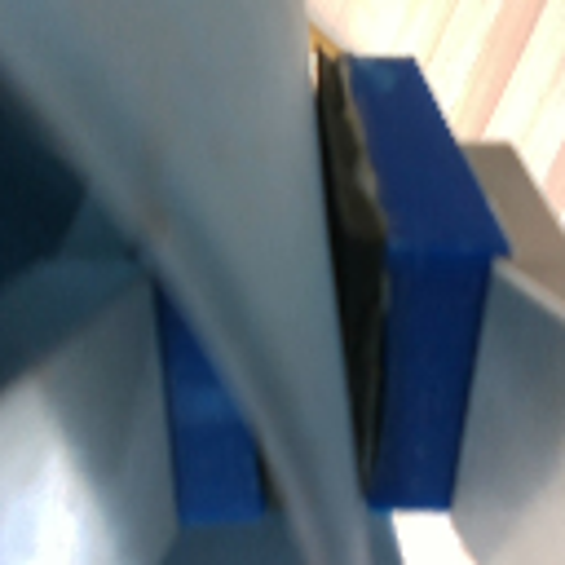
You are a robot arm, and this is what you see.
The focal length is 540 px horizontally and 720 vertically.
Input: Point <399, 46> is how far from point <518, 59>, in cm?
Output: Roughly 10.3 cm in a straight line.
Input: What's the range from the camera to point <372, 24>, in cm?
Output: I'd say 41.5 cm.
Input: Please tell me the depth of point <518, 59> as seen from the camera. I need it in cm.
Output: I'd say 44.5 cm.
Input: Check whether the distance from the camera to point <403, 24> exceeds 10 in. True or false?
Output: true
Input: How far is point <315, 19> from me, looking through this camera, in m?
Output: Roughly 0.406 m.
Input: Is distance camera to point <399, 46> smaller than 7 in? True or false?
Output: false
